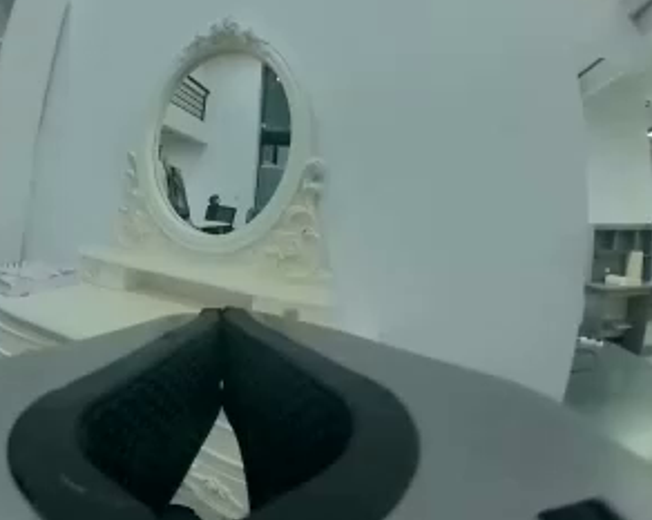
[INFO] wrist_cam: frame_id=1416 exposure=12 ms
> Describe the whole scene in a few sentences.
A pale dressing table with decorative carving stands against a plain light wall, seen past a dark gripper in the foreground. On the right, the view opens into another part of the room with grey shelving and a counter. The whole picture has a cool, slightly green tint.
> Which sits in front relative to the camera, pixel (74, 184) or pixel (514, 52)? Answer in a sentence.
Pixel (514, 52) is in front.
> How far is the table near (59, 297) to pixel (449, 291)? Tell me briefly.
roughly 98.6 cm
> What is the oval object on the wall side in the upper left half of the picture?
It is a mirror in an ornate, cream-coloured frame.
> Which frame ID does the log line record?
The log line records frame ID 1416.
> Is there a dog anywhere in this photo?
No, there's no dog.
